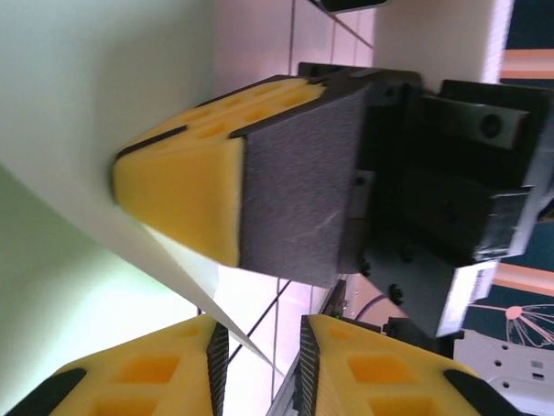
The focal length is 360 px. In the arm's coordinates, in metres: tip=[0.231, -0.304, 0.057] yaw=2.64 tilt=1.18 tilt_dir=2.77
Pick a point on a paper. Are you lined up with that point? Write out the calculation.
Paper: pixel (82, 62)
Where the gripper would land if it went straight down: (117, 288)
Error right in the image ≈ -0.001 m
Error up in the image ≈ 0.066 m
Image right, in the arm's axes = (cos(yaw), sin(yaw)) = (cos(2.64), sin(2.64)) = (-0.877, 0.481)
Image up, in the arm's axes = (-sin(yaw), cos(yaw)) = (-0.481, -0.877)
Move = error right * image right + error up * image up = -0.001 * (-0.877, 0.481) + 0.066 * (-0.481, -0.877) = (-0.031, -0.058) m
New position = tip + move = (0.231, -0.304) + (-0.031, -0.058) = (0.200, -0.362) m
Distance to move = sqrt((-0.031)^2 + (-0.058)^2) = 0.066 m
Lined up (within 0.02 m)? 0.066 >= 0.02, so no
